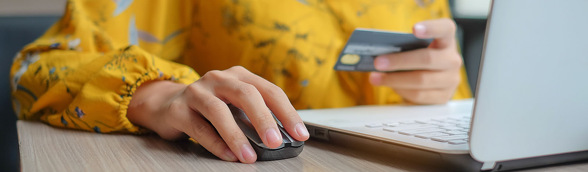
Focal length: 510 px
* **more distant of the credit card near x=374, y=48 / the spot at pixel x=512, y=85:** credit card near x=374, y=48
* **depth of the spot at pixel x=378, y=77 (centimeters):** 49.7
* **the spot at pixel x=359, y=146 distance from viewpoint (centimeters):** 29.6
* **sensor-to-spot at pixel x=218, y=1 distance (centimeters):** 53.5
